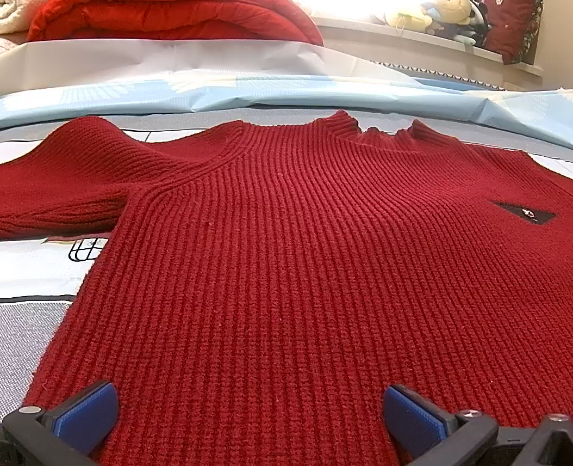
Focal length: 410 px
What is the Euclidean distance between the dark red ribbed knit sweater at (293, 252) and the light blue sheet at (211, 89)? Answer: ~46.5 cm
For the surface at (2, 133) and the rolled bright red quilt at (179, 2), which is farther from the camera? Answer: The rolled bright red quilt at (179, 2) sits farther back.
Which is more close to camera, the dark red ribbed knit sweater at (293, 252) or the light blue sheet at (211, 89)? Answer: The dark red ribbed knit sweater is closer.
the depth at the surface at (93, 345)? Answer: The surface at (93, 345) sits about 15.1 cm away.
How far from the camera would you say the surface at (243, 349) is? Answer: About 15.9 cm.
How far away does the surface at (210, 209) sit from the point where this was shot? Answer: That's 26.9 cm.
